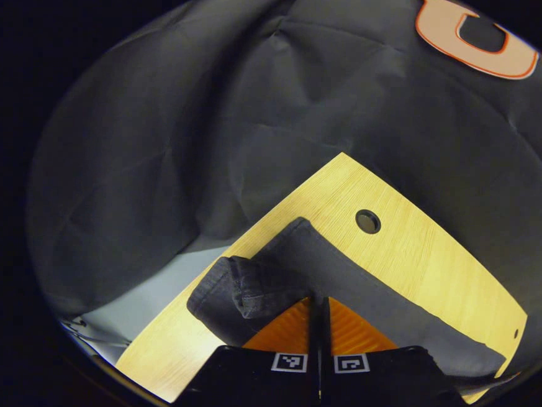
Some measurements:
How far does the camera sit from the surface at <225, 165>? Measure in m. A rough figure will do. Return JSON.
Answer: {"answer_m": 0.70}
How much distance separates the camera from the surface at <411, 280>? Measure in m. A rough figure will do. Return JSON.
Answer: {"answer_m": 0.30}
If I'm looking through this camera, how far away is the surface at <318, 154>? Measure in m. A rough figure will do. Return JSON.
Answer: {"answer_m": 0.61}
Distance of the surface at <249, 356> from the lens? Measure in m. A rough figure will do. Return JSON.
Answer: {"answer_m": 0.06}
